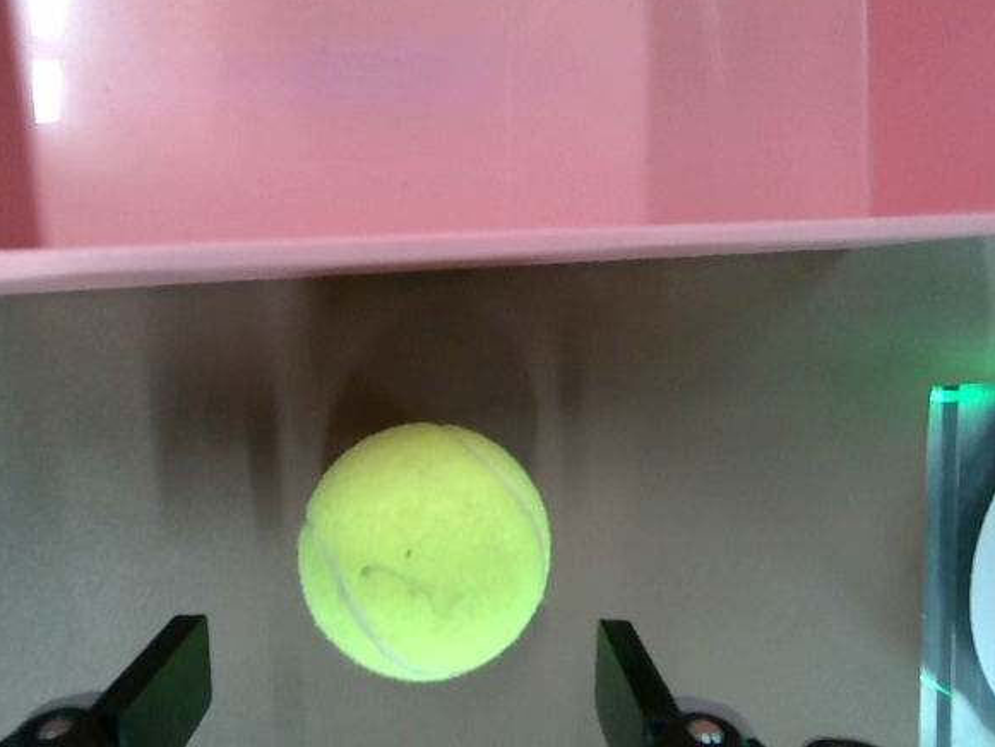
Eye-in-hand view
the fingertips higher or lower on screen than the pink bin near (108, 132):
lower
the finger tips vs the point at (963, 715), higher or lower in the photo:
higher
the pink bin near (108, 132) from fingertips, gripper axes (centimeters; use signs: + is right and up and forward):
-8.2, +12.8, +3.1
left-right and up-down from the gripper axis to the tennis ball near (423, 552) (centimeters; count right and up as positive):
+0.4, +2.6
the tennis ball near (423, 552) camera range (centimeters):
14.7
